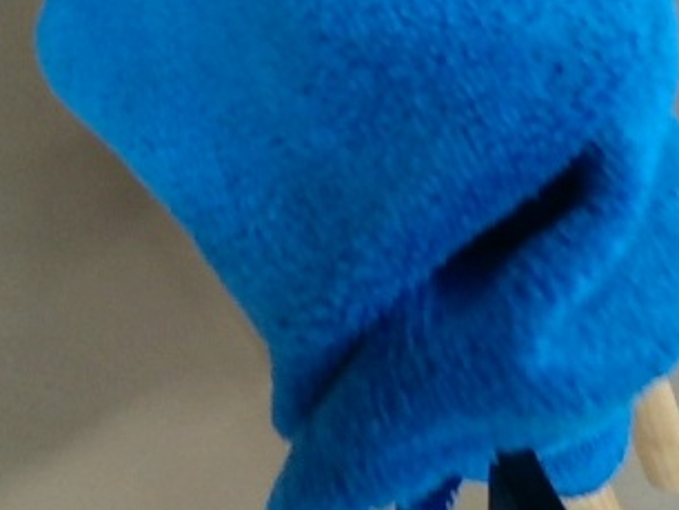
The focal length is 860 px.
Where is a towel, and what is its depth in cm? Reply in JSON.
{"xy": [362, 21], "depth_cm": 11.0}
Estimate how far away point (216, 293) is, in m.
0.285
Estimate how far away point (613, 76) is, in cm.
11.2
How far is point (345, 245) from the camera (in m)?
0.110
